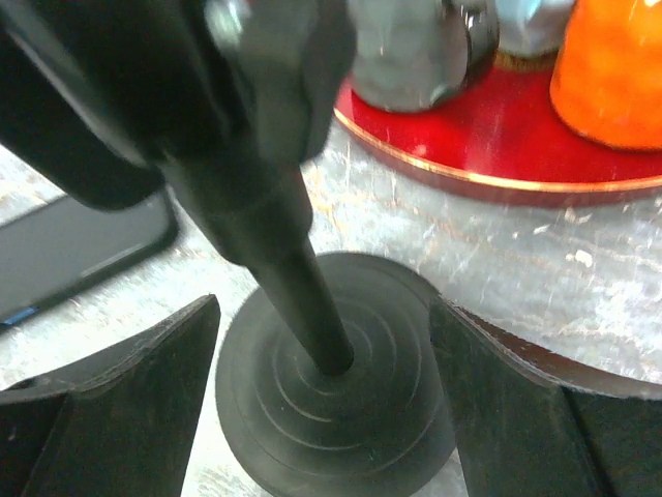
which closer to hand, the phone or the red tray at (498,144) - The red tray
